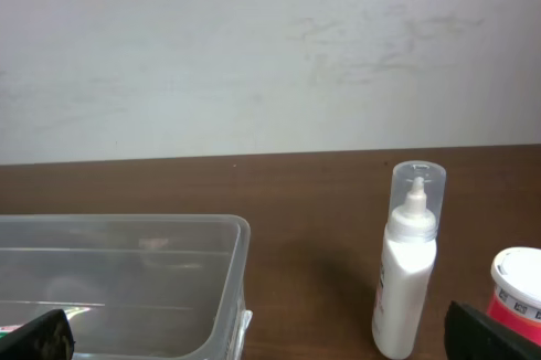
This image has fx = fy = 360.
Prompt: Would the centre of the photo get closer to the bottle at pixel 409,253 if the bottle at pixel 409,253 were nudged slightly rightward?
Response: no

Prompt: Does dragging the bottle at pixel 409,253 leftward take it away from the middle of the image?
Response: no

